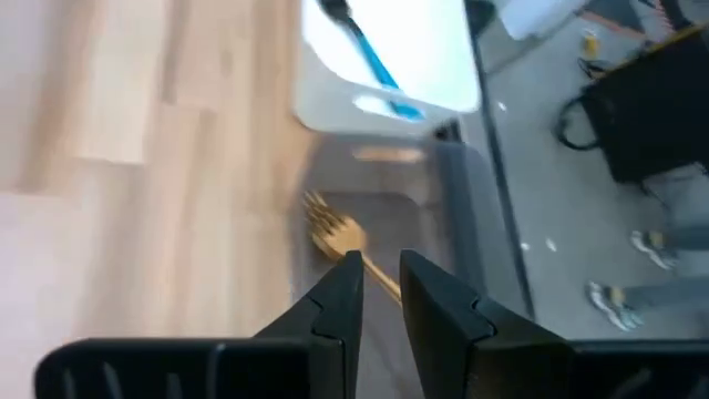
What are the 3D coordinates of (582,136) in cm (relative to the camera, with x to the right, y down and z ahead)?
(118.7, -32.7, 184.6)

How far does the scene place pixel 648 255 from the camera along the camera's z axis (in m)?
1.797

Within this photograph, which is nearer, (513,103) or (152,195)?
(152,195)

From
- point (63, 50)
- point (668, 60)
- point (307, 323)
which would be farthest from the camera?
point (668, 60)

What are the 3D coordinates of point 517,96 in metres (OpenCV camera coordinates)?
(0.813, -0.508, 1.761)

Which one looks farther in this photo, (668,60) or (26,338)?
(668,60)

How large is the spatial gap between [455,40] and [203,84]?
0.699ft

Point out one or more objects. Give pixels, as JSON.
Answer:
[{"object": "golden fork", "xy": [346, 246]}]

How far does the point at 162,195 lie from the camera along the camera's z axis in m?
0.241

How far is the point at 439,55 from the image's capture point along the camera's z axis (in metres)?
0.327

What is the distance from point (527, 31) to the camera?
184.3 centimetres

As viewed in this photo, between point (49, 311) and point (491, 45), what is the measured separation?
2011mm

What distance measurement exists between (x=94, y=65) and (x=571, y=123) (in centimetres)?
208.5

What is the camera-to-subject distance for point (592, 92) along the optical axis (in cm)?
186.4

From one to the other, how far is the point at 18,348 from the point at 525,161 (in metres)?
1.751

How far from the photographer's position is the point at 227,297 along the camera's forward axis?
238 mm

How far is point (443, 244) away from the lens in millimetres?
322

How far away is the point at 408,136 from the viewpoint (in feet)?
1.054
